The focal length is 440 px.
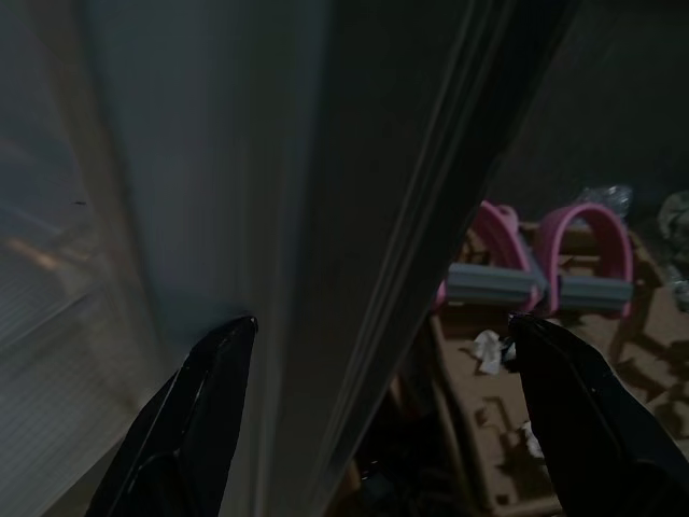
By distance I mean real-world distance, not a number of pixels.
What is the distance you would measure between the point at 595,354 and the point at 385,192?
51 millimetres

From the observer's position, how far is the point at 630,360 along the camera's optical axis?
40.5cm

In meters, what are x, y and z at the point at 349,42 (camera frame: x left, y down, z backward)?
(-0.001, -0.033, -0.069)

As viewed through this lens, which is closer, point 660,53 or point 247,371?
point 247,371

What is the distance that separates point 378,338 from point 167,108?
0.249 ft

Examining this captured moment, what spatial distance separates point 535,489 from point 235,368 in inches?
12.45

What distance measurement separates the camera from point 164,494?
66 mm

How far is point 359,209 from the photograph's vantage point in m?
0.09

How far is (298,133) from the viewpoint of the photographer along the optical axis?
80mm

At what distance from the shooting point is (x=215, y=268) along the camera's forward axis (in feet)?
0.32

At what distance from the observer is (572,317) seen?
15.89 inches

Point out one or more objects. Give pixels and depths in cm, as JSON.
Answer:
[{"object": "cardboard tray", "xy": [505, 420], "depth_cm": 35.0}]

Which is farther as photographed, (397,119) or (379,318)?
(379,318)

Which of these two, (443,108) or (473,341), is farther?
(473,341)

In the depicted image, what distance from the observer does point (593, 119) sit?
53.6 cm

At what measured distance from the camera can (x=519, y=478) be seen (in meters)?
0.32

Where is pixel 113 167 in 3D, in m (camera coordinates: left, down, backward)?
(0.046, -0.017, -0.087)
